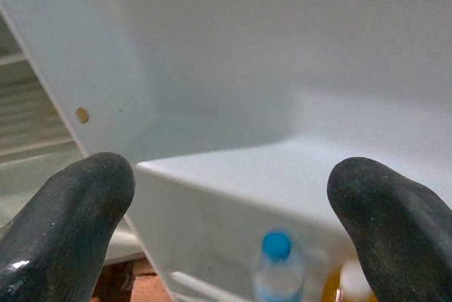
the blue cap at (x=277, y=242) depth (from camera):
37cm
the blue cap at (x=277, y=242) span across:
3cm
